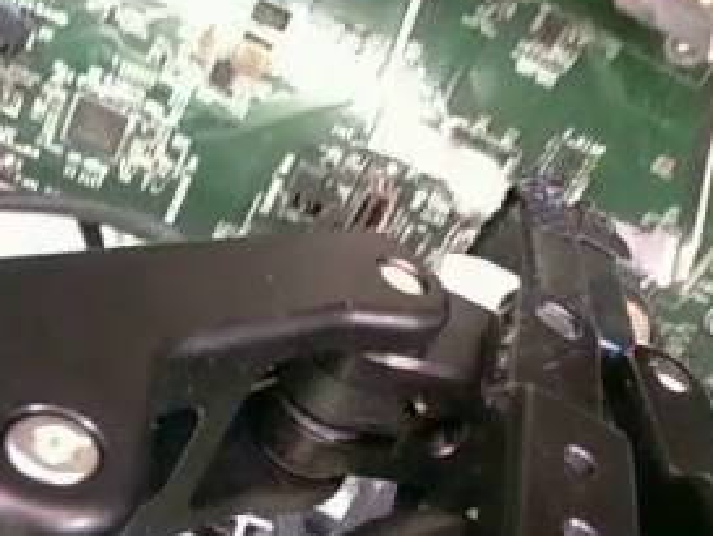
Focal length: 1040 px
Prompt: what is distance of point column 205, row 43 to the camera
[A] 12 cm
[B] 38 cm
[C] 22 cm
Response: C

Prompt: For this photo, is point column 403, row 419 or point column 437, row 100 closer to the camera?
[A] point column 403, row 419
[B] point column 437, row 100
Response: A

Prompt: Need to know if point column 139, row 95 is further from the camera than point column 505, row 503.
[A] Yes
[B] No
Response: A

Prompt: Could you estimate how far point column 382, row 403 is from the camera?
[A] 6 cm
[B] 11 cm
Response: B

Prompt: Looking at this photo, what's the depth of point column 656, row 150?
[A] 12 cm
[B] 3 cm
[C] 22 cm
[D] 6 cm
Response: C

